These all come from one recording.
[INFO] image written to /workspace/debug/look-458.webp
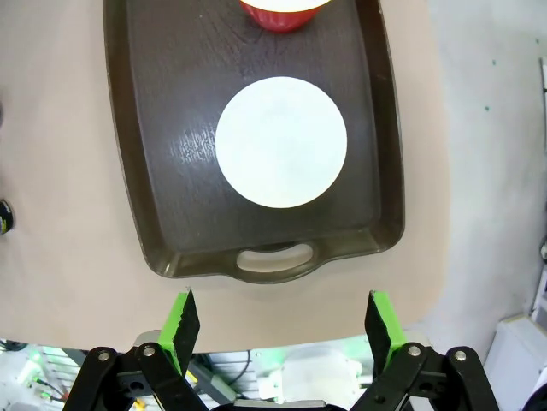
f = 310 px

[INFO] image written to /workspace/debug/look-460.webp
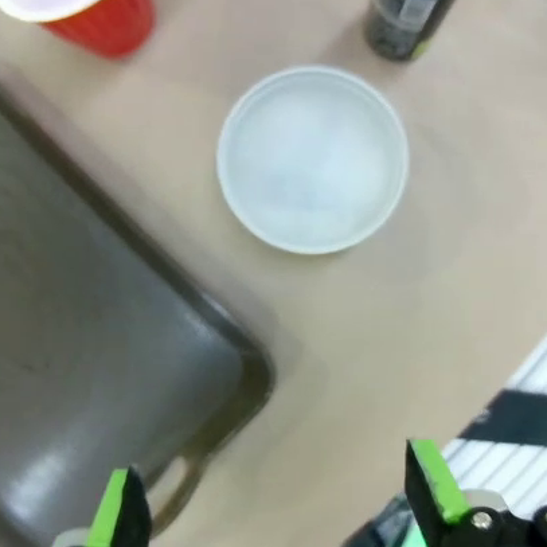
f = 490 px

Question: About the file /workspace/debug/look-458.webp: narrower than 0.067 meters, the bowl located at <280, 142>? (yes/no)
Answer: no

